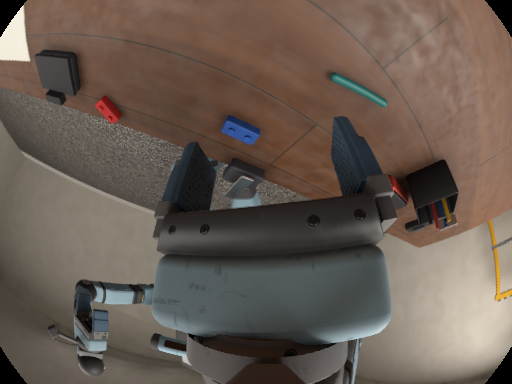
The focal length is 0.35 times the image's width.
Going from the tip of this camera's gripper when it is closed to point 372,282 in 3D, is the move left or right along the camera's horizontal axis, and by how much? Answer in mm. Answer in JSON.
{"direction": "right", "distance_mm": 29}

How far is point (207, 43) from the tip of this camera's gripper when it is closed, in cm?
17.0

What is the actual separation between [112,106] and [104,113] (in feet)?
0.077

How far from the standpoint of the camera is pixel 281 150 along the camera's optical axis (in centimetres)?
33.2

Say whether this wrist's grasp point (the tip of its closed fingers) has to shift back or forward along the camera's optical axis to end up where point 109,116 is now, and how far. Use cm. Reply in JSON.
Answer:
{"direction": "forward", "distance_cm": 11.7}

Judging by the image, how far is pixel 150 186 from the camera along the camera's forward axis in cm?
223.6

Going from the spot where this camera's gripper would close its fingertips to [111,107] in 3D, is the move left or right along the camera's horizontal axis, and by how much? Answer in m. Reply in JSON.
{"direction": "left", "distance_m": 0.282}

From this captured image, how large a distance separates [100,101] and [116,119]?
0.052m

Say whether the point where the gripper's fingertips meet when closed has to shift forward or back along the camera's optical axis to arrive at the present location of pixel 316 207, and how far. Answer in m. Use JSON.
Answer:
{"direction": "back", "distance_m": 0.063}

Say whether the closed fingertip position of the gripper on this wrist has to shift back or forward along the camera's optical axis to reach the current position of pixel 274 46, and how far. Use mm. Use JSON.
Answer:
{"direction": "forward", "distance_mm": 38}

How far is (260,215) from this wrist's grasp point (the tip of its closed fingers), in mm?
72

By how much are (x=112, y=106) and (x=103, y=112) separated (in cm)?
2.4

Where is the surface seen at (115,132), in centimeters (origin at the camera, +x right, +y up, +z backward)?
(-135.6, 57.4, -130.1)

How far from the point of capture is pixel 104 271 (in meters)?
2.430

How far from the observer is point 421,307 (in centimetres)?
165.6

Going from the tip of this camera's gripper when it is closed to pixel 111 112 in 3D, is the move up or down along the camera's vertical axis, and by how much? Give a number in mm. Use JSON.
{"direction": "up", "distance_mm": 118}

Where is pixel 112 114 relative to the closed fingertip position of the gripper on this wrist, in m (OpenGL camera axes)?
(-0.281, 0.115, -0.116)

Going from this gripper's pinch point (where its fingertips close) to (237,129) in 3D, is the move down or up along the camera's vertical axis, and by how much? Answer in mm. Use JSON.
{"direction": "up", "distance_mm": 67}

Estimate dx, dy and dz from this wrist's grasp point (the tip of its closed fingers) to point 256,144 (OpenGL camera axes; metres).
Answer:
(-0.007, 0.055, -0.198)

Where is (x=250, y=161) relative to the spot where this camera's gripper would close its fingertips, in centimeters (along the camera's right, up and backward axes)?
(-1.9, 3.1, -24.5)
